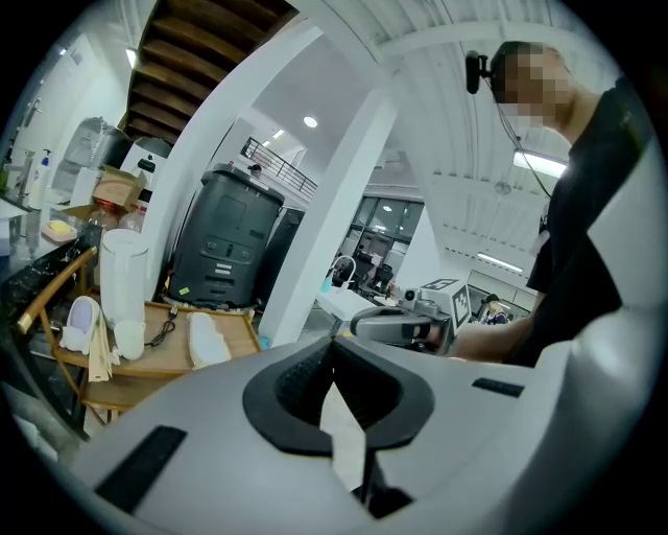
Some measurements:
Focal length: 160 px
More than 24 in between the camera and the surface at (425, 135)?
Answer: Yes.
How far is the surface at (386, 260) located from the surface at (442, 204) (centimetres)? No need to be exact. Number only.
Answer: 364
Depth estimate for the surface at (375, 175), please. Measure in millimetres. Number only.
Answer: 5683
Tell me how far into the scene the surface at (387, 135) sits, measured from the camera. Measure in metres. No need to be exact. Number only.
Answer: 1.01
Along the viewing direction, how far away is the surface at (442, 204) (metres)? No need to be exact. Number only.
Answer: 2.66
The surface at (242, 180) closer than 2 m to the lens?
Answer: Yes.
